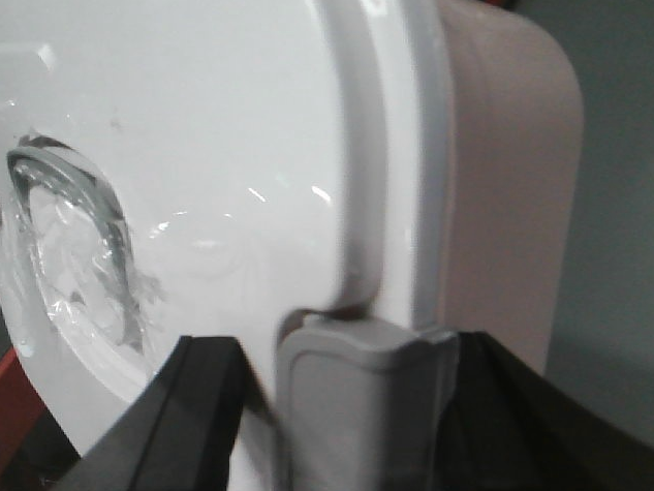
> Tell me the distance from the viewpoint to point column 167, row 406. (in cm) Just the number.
8.4
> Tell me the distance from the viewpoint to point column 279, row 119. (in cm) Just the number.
8.5
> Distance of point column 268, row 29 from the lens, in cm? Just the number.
7.9
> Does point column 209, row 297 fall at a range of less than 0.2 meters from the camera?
Yes
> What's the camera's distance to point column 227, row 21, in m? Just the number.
0.085
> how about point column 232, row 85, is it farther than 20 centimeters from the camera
No
